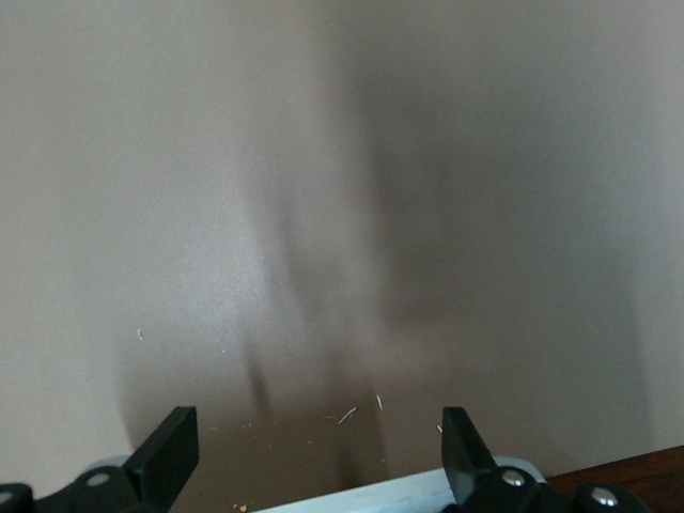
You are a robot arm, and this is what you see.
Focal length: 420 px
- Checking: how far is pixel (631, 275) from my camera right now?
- 28.1 cm
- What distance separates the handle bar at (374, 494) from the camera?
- 18.8 cm
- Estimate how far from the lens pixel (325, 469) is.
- 28.8 cm
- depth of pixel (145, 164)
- 26.0 cm
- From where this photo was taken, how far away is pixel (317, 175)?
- 26.6 cm
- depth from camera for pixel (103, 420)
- 27.7 cm
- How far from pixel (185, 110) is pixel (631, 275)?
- 31.4 cm
